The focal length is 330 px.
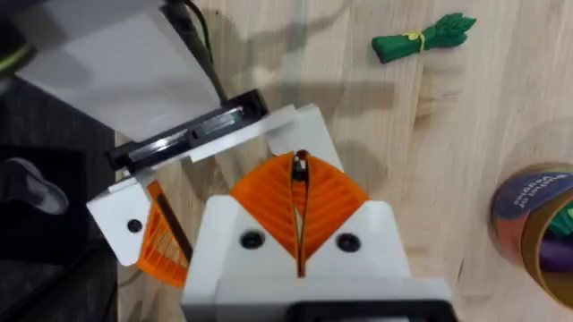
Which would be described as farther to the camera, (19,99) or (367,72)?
(19,99)

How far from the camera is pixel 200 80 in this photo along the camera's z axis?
17.5cm

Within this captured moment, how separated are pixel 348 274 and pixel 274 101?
0.976 feet

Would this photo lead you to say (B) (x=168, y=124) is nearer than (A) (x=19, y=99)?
Yes

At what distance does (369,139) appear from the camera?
394 mm

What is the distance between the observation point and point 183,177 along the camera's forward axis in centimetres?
40.9

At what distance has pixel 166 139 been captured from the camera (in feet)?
0.67

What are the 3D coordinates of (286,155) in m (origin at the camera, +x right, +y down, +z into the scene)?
(-0.002, -0.001, 0.188)

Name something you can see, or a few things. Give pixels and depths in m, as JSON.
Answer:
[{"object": "screw", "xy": [300, 165], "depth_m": 0.186}]

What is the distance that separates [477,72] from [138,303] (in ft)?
1.71

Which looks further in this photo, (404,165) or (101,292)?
(101,292)

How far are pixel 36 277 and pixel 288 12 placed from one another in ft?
5.27

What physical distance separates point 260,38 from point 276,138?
0.20 m

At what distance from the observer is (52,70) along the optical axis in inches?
4.92

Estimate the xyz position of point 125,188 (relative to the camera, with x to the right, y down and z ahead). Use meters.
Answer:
(-0.112, 0.022, 0.223)

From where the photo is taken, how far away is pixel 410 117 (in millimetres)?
388

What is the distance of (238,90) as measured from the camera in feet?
1.27

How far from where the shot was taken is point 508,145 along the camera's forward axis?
15.39 inches
